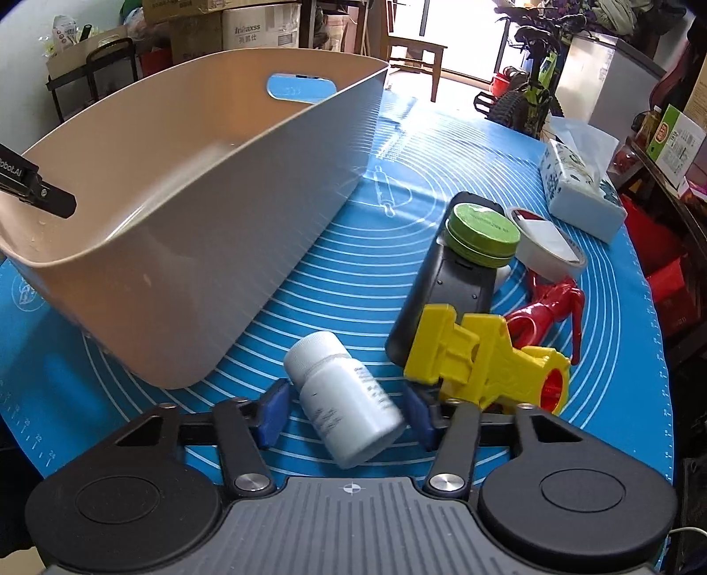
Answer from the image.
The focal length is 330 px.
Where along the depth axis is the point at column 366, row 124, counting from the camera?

22.9 centimetres

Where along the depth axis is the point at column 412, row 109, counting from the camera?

46.5 centimetres

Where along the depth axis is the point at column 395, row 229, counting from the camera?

27.1 centimetres

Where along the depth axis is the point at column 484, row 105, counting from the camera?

85.5 centimetres

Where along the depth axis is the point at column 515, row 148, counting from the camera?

42.3 centimetres

